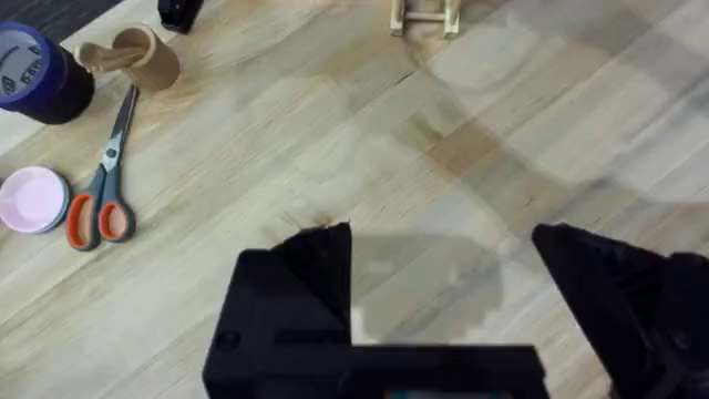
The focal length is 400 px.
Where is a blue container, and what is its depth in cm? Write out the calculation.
Position in the image: (45, 82)
Endpoints: (47, 39), (47, 123)
Size in pixels = 123 − 39 = 84 px
Real size ≈ 9.9 cm
Depth = focal length × real size ÷ size in pixels = 400 × 9.9 ÷ 84 = 47.1 cm
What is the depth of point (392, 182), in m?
0.479
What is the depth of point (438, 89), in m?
0.496
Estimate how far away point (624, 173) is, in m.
0.469
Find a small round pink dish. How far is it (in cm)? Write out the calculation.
Position in the image: (36, 188)
Endpoints: (34, 166), (34, 232)
Size in pixels = 232 − 166 = 66 px
Real size ≈ 7.9 cm
Depth = focal length × real size ÷ size in pixels = 400 × 7.9 ÷ 66 = 47.9 cm
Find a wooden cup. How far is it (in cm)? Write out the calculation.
Position in the image: (153, 71)
Endpoints: (129, 75), (162, 42)
Size in pixels = √((162 − 129)² + (75 − 42)²) = 47 px
Real size ≈ 5.4 cm
Depth = focal length × real size ÷ size in pixels = 400 × 5.4 ÷ 47 = 46.0 cm
